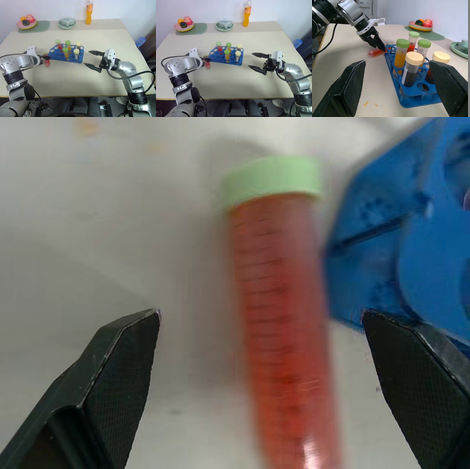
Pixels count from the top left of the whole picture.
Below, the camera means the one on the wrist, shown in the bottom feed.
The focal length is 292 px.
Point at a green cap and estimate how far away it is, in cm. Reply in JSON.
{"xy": [273, 177], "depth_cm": 9.5}
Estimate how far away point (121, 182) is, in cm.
10.4
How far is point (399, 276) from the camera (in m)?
0.089
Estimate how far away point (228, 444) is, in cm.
11.0
